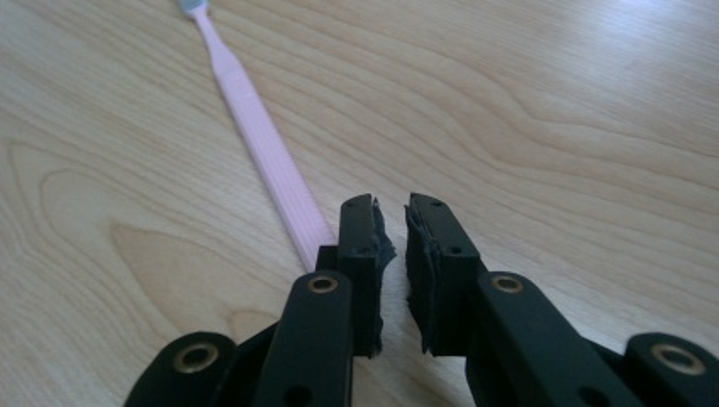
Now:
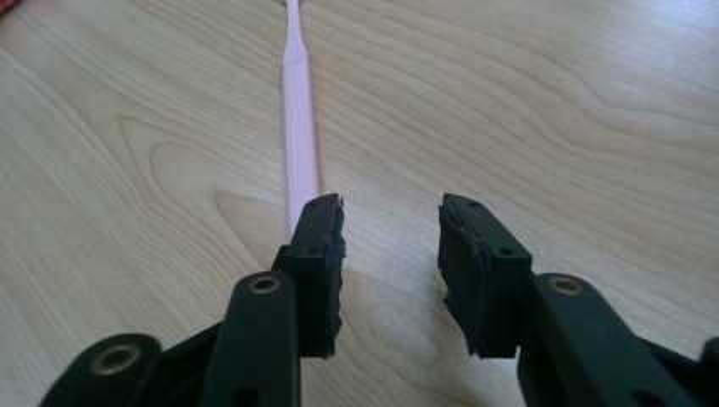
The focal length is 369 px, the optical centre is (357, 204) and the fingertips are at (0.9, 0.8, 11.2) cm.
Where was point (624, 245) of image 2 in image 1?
[550, 268]
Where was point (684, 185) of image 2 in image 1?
[609, 201]
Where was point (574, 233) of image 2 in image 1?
[498, 257]
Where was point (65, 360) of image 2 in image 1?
out of view
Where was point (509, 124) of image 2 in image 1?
[435, 140]
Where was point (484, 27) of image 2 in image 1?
[411, 38]
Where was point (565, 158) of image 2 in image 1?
[491, 176]
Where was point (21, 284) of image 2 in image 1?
out of view
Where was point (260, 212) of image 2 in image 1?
[161, 247]
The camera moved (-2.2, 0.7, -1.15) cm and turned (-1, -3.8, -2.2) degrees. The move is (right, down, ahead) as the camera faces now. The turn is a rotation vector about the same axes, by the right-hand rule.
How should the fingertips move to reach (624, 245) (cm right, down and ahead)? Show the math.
Match in image 1: (550, 268)
Lens distortion: small
Without the rotation = (550, 268) rotated by (1, 3.8, 2.2) degrees = (579, 272)
Shift in x = 579 - 624 = -45 px
Pixels from centre = 579 - 357 = 222 px
Depth = (focal length * move right - pixels from centre * move ahead) / shift = (369 * (-2.2) - 222 * (-1.15)) / (-45) = (-811.8 - (-255.3)) / (-45) = -556.5 / (-45) = 12.4 cm
Right of the camera = (x - centre x) * depth / focal length = (624 - 357) * 12.4 / 369 = 9.0 cm
Down from the camera = (y - centre y) * depth / focal length = (245 - 204) * 12.4 / 369 = 1.4 cm
From the fingertips = (right, down, depth) - fingertips = (9.0, 1.4, 12.4) - (0.9, 0.8, 11.2) = (8.1, 0.6, 1.2) cm
Is that point where the fingertips would close? no
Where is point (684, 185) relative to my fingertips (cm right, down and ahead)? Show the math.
Match in image 1: (609, 201)
Lens distortion: small
Without the rotation = (609, 201) rotated by (1, 3.8, 2.2) degrees = (647, 205)
Shift in x = 647 - 684 = -37 px
Pixels from centre = 647 - 357 = 290 px
Depth = (focal length * move right - pixels from centre * move ahead) / shift = (369 * (-2.2) - 290 * (-1.15)) / (-37) = (-811.8 - (-333.5)) / (-37) = -478.3 / (-37) = 12.9 cm
Right of the camera = (x - centre x) * depth / focal length = (684 - 357) * 12.9 / 369 = 11.4 cm
Down from the camera = (y - centre y) * depth / focal length = (185 - 204) * 12.9 / 369 = -0.7 cm
From the fingertips = (right, down, depth) - fingertips = (11.4, -0.7, 12.9) - (0.9, 0.8, 11.2) = (10.5, -1.5, 1.7) cm
Is that point where the fingertips would close? no
